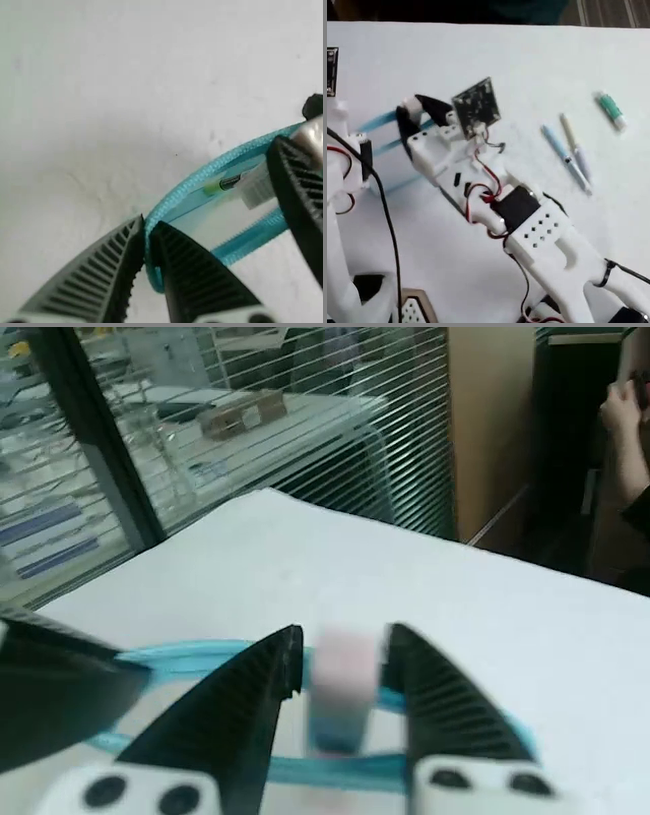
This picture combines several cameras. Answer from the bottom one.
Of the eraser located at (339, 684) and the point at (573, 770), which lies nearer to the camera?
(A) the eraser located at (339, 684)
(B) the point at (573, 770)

(A) the eraser located at (339, 684)

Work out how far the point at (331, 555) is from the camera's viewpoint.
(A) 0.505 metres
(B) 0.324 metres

(A) 0.505 metres

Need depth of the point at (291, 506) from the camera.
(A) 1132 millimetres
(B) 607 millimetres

(B) 607 millimetres

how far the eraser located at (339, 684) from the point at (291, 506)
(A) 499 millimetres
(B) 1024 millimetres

(A) 499 millimetres

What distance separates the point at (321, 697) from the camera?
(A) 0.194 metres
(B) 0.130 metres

(B) 0.130 metres

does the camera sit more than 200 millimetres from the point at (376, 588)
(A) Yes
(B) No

(A) Yes

